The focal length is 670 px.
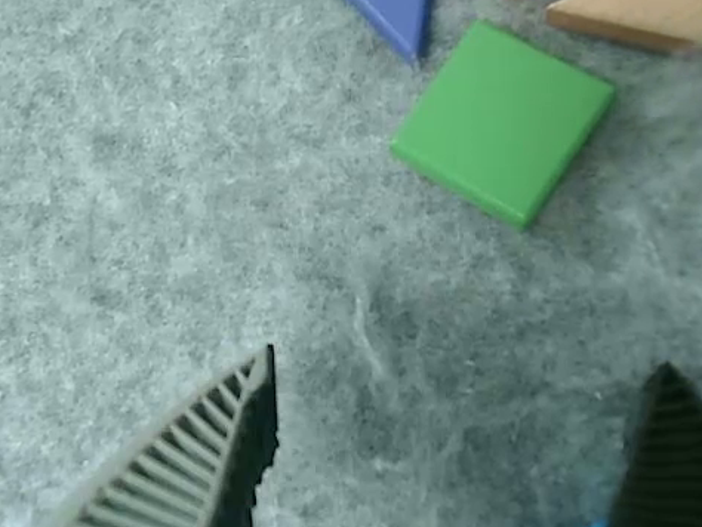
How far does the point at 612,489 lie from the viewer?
5.28 inches

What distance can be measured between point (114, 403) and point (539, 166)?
0.114 meters

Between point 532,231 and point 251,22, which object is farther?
point 251,22

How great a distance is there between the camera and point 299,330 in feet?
0.511

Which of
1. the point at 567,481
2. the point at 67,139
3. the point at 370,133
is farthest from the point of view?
the point at 67,139

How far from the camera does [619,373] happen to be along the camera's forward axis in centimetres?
13.8

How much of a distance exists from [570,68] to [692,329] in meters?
0.059

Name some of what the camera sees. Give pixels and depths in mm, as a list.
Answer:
- green square (502, 122): 144 mm

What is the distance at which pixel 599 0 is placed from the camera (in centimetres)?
14.6

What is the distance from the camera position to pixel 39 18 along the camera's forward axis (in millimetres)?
193

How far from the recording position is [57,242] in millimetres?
176

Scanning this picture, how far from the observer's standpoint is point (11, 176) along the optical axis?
18.4 centimetres

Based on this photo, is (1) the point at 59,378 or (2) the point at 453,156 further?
(1) the point at 59,378

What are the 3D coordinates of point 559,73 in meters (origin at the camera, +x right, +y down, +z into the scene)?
(0.044, -0.040, 0.144)

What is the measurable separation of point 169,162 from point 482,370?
0.310 feet

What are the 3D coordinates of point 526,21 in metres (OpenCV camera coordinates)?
(0.041, -0.056, 0.158)

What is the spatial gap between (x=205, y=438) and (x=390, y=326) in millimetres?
60

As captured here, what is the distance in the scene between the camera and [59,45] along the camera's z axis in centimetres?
19.0
